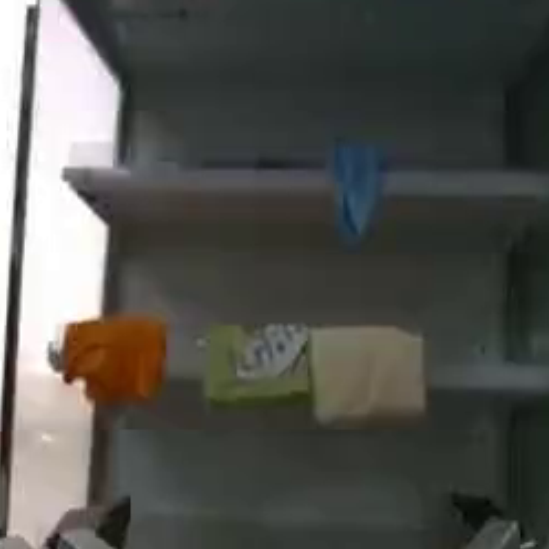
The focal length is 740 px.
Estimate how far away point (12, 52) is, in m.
2.001
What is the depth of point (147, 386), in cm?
127.9
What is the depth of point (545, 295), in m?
1.345
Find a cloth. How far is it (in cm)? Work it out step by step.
Location: (366, 364)
Edges: (313, 376), (421, 376)
Size in the image = 421 - 313 = 108 px
Physical size ~ 18.4 cm
Distance = focal length * physical size / size in the image = 740 * 18.4 / 108 = 126.1 cm
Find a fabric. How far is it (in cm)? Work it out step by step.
Location: (257, 359)
Edges: (206, 364), (308, 364)
Size in the image = 308 - 206 = 102 px
Physical size ~ 17.7 cm
Distance = focal length * physical size / size in the image = 740 * 17.7 / 102 = 128.4 cm
